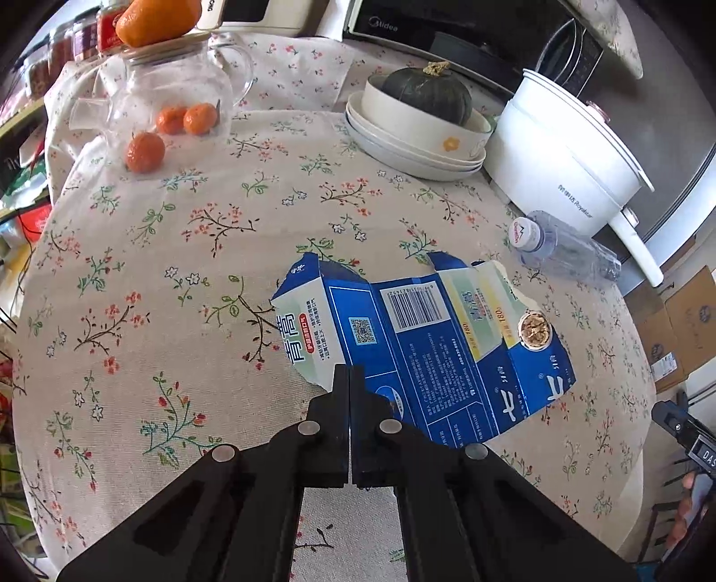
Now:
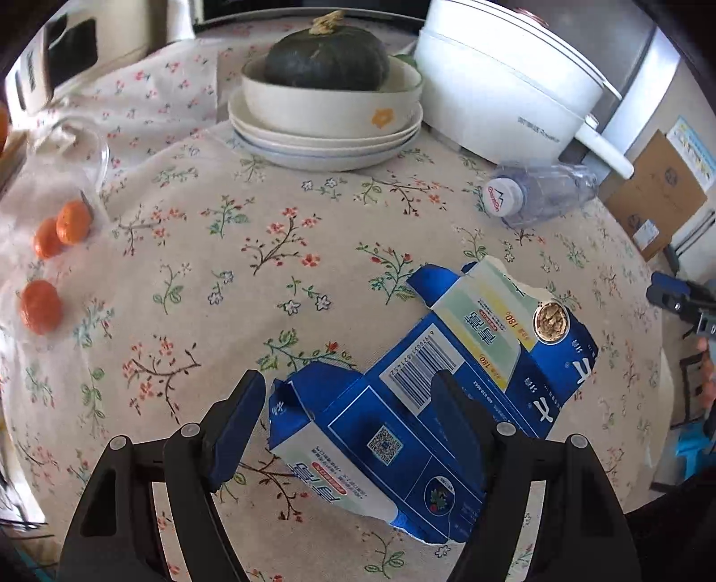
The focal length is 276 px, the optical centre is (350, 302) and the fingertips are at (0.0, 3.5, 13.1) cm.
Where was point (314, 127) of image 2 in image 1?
[402, 132]
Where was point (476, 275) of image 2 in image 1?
[481, 270]
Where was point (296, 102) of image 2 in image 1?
[395, 110]
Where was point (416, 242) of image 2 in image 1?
[444, 238]
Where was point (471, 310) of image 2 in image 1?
[469, 290]
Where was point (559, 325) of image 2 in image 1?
[541, 335]
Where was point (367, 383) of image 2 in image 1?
[369, 288]
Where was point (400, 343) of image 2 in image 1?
[404, 279]
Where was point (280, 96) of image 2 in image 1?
[387, 103]
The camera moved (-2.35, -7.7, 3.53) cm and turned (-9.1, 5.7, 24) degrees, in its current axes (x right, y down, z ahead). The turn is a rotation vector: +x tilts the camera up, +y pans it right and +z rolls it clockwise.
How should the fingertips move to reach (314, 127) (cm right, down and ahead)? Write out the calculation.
Same point in image 1: (402, 132)
Lens distortion: too large to triangulate
Depth ≈ 16.2 cm
Right of the camera ≈ -2.4 cm
Down from the camera ≈ -12.1 cm
From the fingertips = (right, down, depth) - fingertips = (-2.4, -12.1, 16.2) - (0.0, 3.5, 13.1) = (-2.4, -15.6, 3.1) cm
Is that point where the fingertips would close? no
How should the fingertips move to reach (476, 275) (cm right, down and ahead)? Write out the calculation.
Same point in image 1: (481, 270)
Lens distortion: too large to triangulate
Depth ≈ 17.1 cm
Right of the camera ≈ 8.5 cm
Down from the camera ≈ -1.8 cm
From the fingertips = (right, down, depth) - fingertips = (8.5, -1.8, 17.1) - (0.0, 3.5, 13.1) = (8.5, -5.3, 4.0) cm
Is that point where the fingertips would close? no
